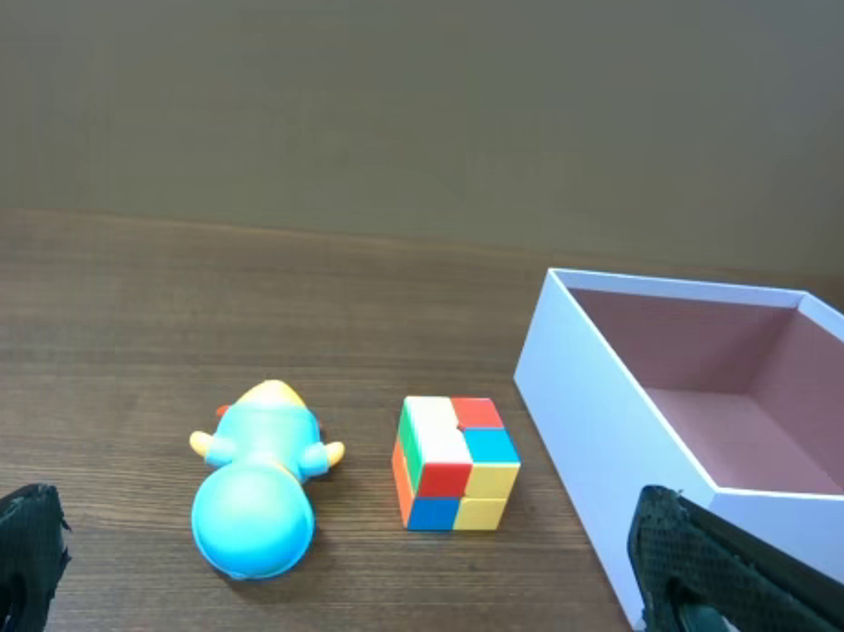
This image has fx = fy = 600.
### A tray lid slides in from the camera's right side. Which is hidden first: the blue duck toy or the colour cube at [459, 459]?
the colour cube

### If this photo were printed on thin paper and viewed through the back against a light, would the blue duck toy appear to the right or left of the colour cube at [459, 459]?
right

